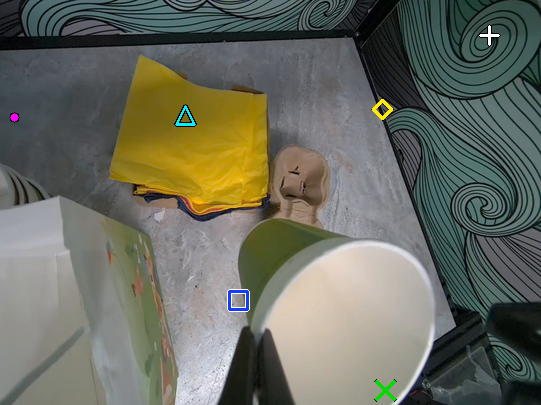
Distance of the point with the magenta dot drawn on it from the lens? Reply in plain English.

Looks like 327 millimetres.

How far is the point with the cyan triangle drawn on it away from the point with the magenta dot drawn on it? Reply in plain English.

~263 millimetres

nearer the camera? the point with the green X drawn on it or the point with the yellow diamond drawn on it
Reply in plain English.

The point with the green X drawn on it is in front.

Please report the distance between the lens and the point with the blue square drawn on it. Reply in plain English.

I'd estimate 390 millimetres.

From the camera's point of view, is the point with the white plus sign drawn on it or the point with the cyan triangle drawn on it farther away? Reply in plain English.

The point with the white plus sign drawn on it, it's more distant.

